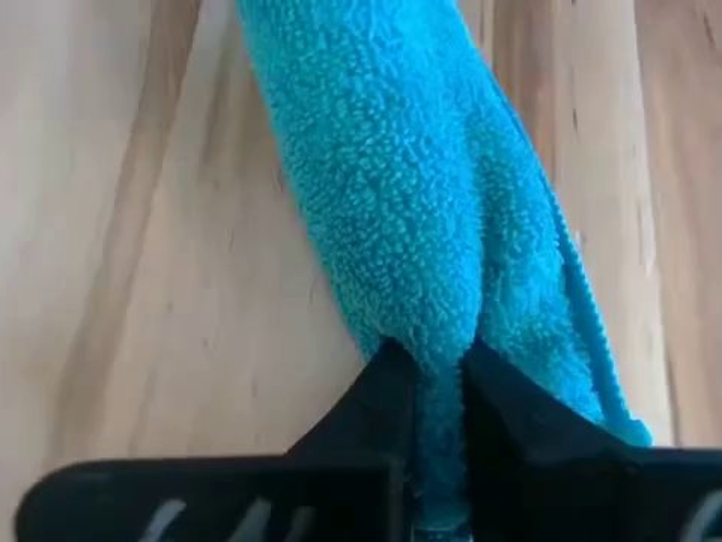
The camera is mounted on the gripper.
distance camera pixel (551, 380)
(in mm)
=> 101
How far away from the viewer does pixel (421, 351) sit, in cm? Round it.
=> 9
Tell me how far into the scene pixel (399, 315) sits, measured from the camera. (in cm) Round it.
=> 10
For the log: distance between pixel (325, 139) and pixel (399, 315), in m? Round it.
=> 0.04
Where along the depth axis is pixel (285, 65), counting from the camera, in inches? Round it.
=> 4
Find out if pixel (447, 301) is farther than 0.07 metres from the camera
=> Yes.
